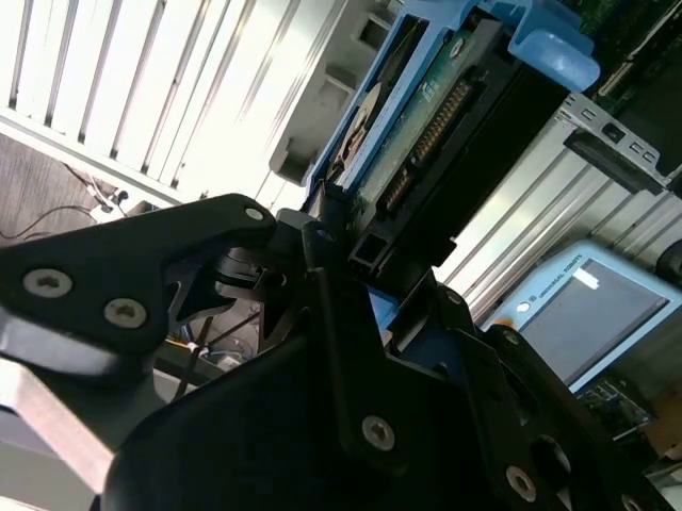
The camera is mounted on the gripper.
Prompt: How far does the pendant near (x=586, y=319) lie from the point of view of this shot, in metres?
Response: 0.620

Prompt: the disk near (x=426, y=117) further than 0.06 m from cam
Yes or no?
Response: yes

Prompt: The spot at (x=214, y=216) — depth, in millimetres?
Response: 101

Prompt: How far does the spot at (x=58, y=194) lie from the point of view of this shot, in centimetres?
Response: 149.2

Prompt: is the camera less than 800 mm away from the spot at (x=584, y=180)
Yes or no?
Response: yes

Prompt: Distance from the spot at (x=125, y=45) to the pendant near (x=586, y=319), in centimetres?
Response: 70.3

